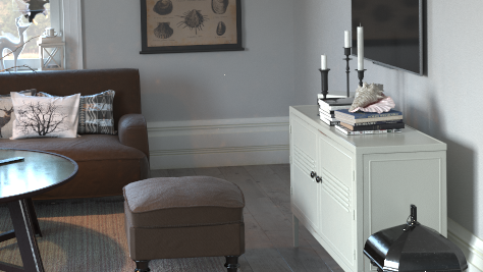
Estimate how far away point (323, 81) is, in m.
4.423
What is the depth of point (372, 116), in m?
4.020
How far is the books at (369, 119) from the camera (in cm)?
402.3
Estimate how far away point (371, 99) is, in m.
3.967
